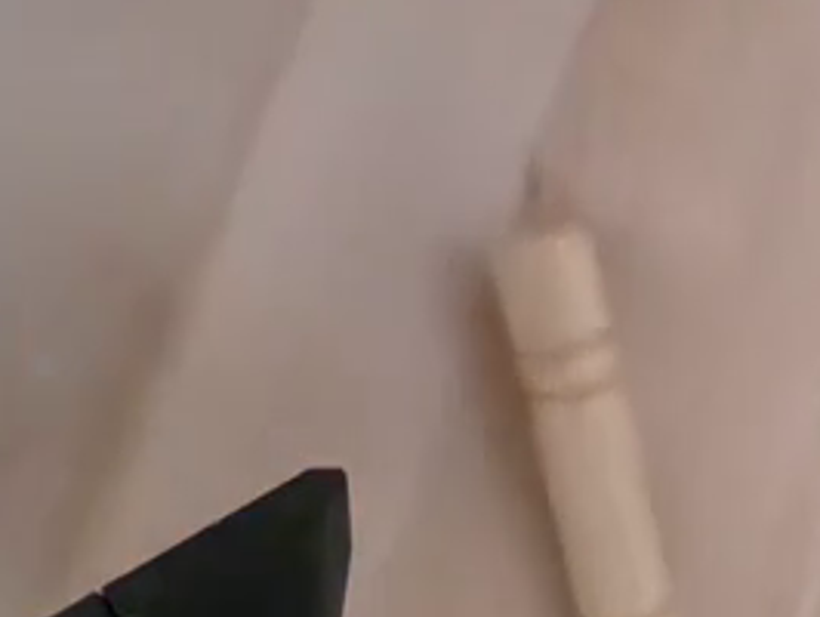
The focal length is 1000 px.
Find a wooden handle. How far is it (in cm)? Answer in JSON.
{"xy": [547, 263], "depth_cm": 16.9}
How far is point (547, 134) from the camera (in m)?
0.186
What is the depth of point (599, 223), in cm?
19.2
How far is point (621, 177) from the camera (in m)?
0.194
